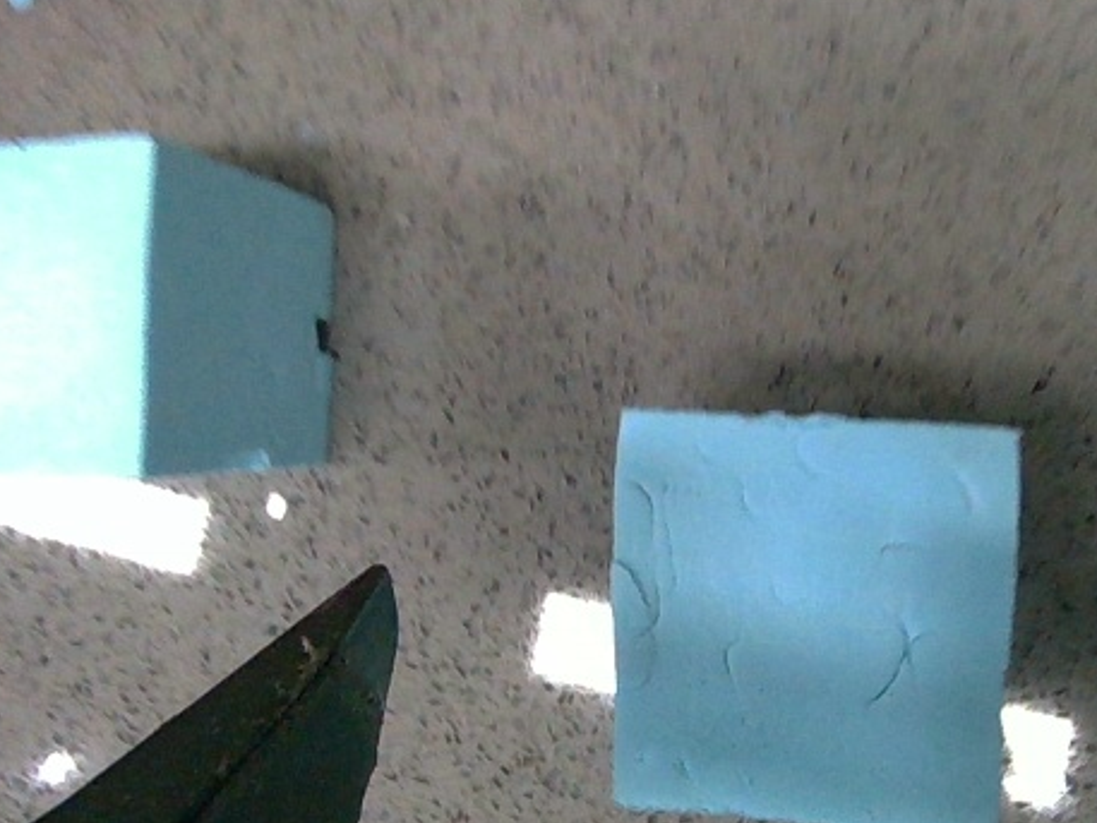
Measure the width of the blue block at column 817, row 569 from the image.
about 2.2 inches
